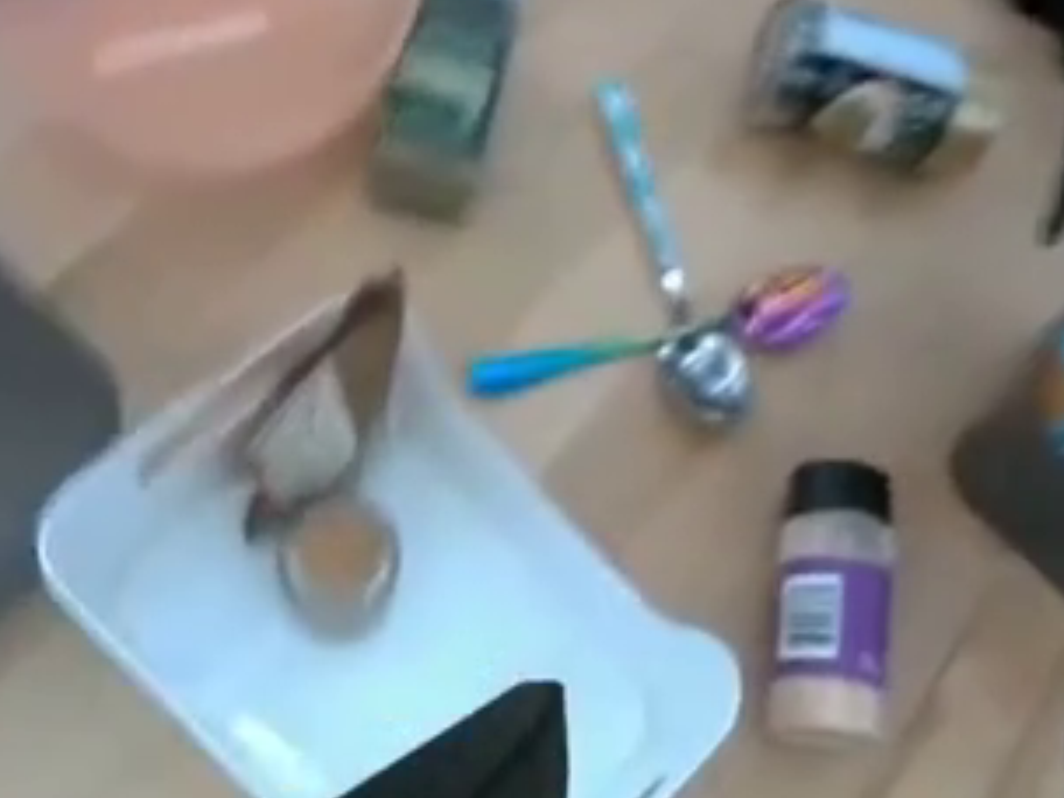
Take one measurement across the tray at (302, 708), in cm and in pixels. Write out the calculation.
Real size ≈ 15.2 cm
Opposite edges: (236, 777), (533, 480)
Apparent size = sqrt((533 - 236)^2 + (777 - 480)^2) = 420 px
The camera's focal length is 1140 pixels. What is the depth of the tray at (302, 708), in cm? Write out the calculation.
Depth = focal length * real size / apparent size = 1140 * 15.2 / 420 = 41.3 cm
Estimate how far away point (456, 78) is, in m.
0.457
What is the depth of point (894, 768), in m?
0.478
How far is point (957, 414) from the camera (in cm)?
54.2
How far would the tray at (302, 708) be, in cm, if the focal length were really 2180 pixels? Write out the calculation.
Depth = focal length * real size / apparent size = 2180 * 15.2 / 420 = 78.9 cm
